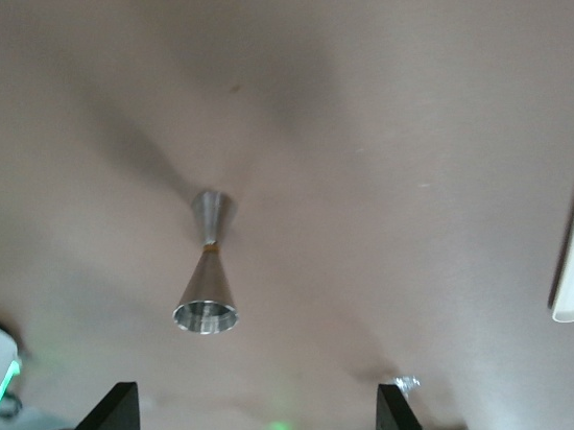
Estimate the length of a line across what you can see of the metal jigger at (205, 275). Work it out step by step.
Real size ≈ 12.4 cm
Edges: (205, 191), (205, 334)
Size in the image = 334 - 191 = 143 px
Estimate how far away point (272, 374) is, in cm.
69.1
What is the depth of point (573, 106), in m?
0.304
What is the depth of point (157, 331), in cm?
54.7
